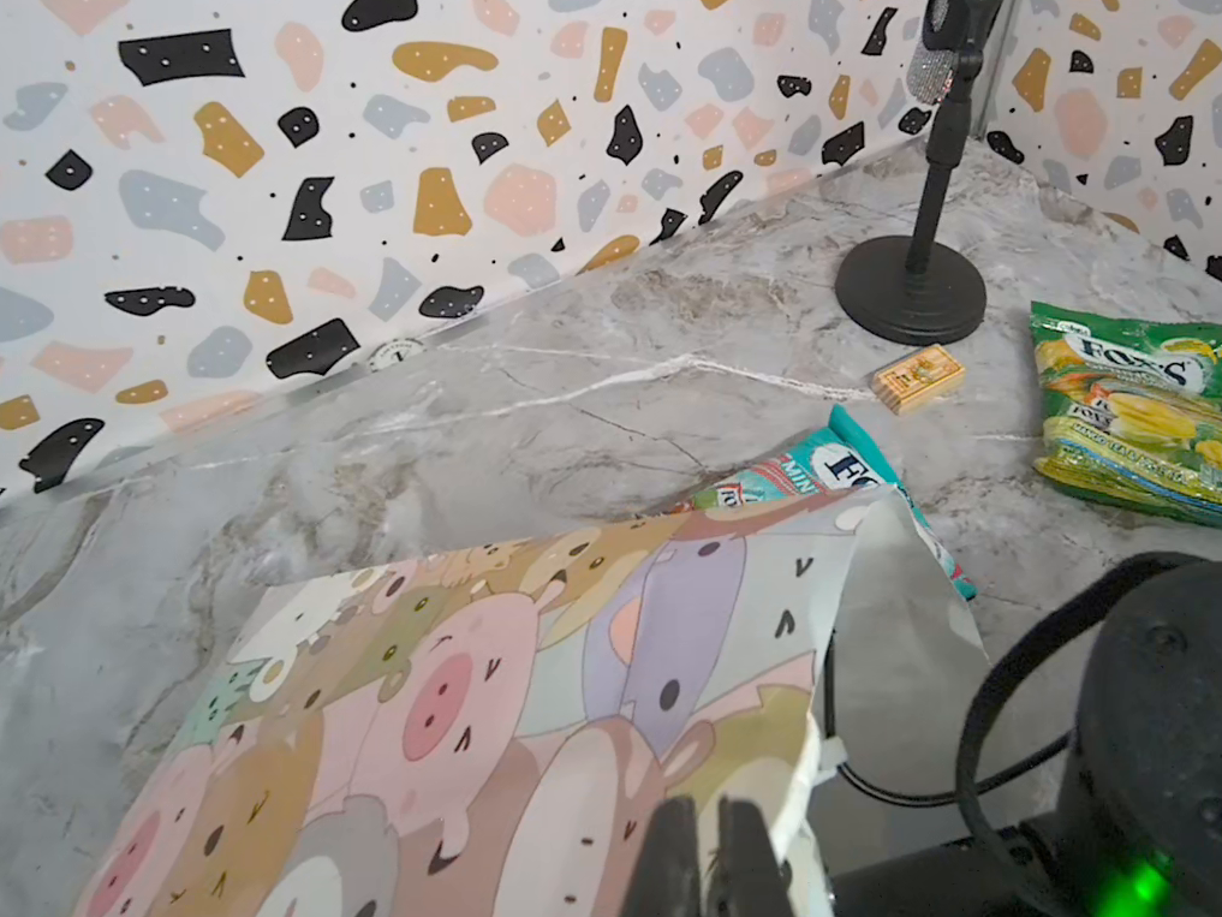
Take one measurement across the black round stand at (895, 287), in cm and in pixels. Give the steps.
Real size ≈ 11.3 cm
Opposite edges: (837, 274), (984, 309)
Size in pixels = √((984 − 837)² + (309 − 274)²) = 151 px
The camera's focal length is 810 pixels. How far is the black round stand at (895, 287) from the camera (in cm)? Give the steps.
Distance from the camera = focal length × real size / size in pixels = 810 × 11.3 / 151 = 60.6 cm
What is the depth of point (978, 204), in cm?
72.3
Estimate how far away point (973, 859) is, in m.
0.184
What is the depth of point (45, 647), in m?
0.410
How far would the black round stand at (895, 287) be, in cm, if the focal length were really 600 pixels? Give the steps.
Distance from the camera = focal length × real size / size in pixels = 600 × 11.3 / 151 = 44.9 cm
